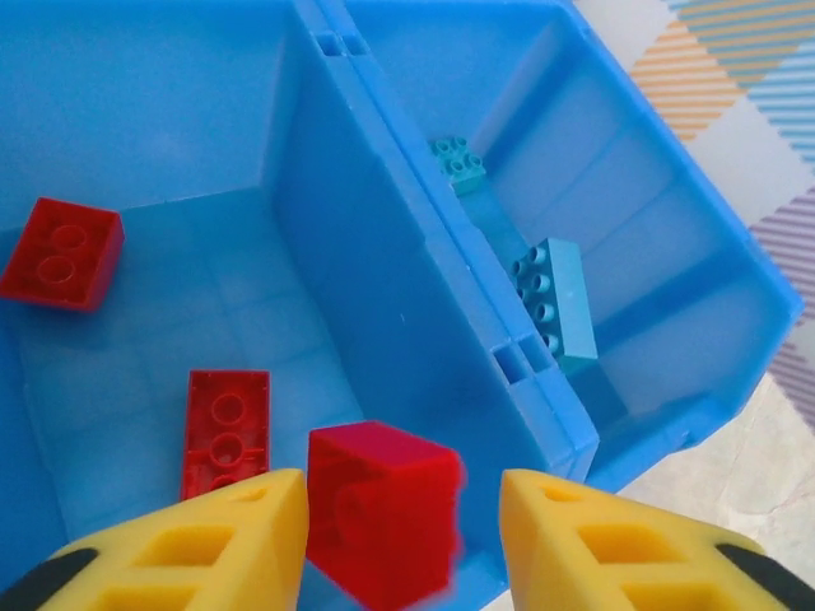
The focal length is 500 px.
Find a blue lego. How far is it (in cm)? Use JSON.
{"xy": [462, 166], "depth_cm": 31.2}
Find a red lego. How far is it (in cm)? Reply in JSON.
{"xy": [69, 247], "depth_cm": 20.8}
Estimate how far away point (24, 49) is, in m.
0.16
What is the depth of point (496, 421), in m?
0.15
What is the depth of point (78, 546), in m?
0.06
